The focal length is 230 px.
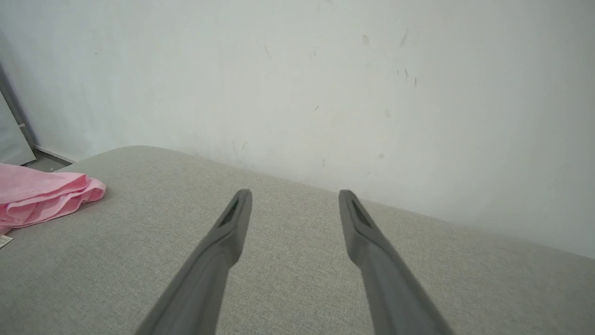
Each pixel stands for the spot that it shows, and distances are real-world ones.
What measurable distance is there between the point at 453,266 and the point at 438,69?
0.303m

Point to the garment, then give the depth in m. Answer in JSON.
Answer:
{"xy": [42, 195], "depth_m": 0.325}

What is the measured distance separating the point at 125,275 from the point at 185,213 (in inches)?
4.26

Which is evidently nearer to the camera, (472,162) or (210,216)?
(210,216)

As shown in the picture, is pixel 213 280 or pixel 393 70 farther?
pixel 393 70

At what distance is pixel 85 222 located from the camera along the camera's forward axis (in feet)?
1.022

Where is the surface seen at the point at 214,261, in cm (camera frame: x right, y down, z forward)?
(-2.6, 3.0, 7.2)

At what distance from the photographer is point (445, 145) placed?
0.421m

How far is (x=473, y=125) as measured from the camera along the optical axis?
387 mm

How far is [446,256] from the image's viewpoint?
301 millimetres

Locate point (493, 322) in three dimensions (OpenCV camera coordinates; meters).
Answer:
(0.201, 0.158, 0.222)

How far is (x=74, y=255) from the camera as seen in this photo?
0.862 ft

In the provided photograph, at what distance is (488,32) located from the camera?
0.325 metres

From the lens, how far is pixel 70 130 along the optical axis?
1081mm

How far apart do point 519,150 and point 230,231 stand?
1.635 ft

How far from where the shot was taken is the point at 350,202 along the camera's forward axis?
0.097 meters

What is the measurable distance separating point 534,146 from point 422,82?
0.687ft

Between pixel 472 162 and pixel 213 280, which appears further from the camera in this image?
pixel 472 162
